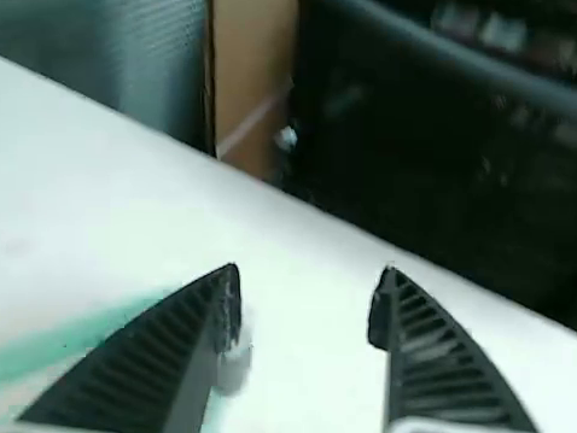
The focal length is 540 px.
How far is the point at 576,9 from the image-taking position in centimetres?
95.0

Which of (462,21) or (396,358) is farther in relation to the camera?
(462,21)

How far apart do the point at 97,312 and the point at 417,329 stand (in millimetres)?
349

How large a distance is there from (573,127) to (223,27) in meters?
0.765

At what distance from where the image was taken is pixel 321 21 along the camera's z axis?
511 mm

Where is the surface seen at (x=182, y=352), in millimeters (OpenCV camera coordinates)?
(-20, 25, 102)

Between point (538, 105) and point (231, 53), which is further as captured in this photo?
point (231, 53)

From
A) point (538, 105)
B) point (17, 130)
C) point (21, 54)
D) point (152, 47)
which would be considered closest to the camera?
point (538, 105)

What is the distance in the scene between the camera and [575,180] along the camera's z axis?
49.1cm

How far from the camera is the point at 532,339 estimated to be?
46.7 cm

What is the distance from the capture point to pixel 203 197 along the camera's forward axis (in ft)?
1.687

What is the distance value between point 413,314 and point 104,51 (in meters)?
0.962

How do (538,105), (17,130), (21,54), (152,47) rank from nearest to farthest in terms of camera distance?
(538,105), (17,130), (21,54), (152,47)

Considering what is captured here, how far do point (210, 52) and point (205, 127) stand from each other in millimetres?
182

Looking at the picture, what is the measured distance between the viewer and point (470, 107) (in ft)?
1.552

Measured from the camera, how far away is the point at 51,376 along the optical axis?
36.9 cm

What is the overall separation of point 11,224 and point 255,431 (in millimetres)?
262

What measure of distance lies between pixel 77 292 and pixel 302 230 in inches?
7.94

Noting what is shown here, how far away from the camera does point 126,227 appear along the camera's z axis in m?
0.471

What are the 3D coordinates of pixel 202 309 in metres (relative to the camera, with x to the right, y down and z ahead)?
(-0.018, 0.020, 0.117)

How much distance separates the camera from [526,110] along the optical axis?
435mm

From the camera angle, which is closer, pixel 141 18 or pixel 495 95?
pixel 495 95

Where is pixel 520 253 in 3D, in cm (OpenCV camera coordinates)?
(25.7, 4.1, 61.6)
